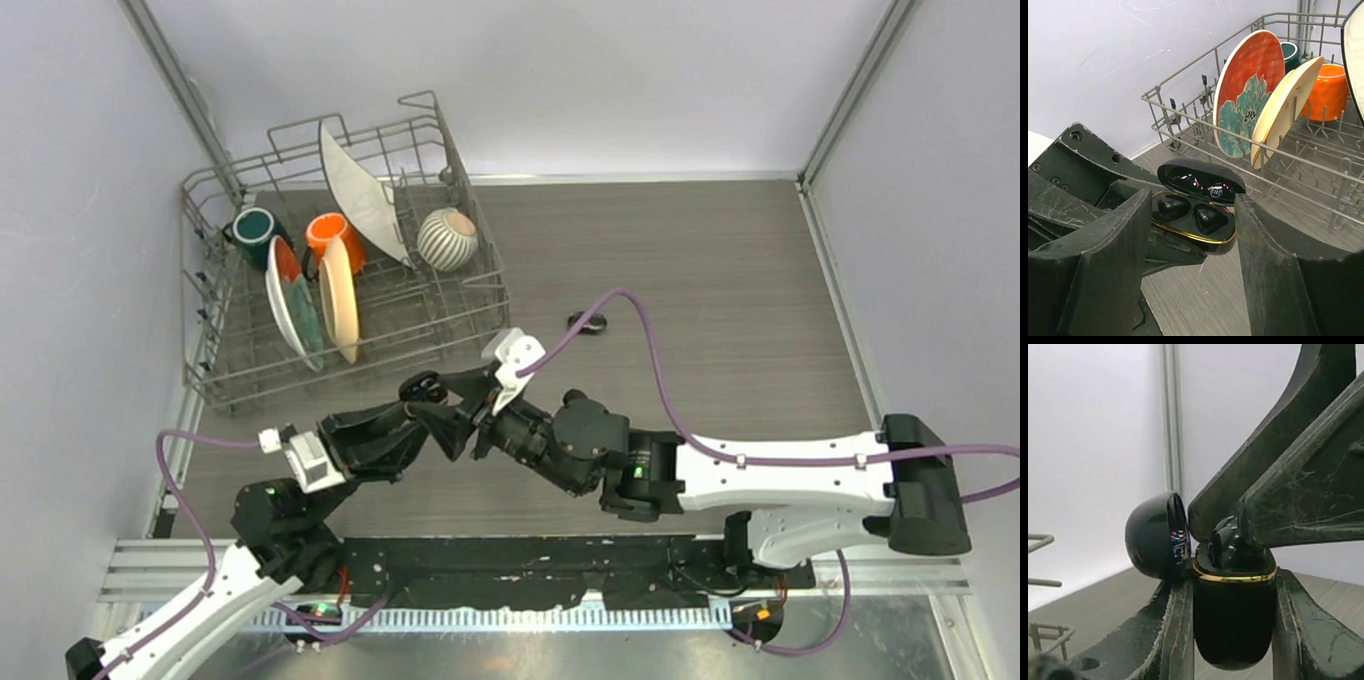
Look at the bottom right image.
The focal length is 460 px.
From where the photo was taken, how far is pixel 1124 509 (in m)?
0.988

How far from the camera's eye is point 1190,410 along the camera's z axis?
102.6 centimetres

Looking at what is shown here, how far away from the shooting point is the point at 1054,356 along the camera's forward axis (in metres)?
0.817

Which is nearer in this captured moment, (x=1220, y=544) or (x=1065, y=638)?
(x=1220, y=544)

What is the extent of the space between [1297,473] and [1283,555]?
839mm

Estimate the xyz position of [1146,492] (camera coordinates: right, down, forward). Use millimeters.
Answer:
(-108, -43, 1033)

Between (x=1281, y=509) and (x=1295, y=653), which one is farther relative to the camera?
(x=1281, y=509)

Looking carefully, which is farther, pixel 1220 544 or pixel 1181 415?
pixel 1181 415

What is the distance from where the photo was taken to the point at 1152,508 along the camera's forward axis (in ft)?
0.382

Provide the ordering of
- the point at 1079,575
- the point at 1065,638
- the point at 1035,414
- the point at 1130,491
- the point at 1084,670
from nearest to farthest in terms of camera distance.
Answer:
the point at 1084,670
the point at 1065,638
the point at 1035,414
the point at 1079,575
the point at 1130,491

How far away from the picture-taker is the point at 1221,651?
0.116 meters

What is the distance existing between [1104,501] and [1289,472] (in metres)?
0.857

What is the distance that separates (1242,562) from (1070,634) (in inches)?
11.33

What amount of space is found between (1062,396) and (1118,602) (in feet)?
1.239

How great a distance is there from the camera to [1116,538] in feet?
3.204

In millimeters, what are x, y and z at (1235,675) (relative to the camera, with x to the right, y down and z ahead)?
(50, 208, 566)

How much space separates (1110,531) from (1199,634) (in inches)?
34.07

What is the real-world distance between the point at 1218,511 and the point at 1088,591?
2.447ft

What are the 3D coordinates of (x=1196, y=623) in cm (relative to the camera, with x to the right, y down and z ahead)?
(0.0, 2.8, 11.5)

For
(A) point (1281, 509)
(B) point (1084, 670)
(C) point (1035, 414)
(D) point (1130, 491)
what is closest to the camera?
(B) point (1084, 670)

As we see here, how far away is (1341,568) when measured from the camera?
2.832ft

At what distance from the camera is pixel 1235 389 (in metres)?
0.945

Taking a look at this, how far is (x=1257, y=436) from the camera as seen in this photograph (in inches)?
6.56
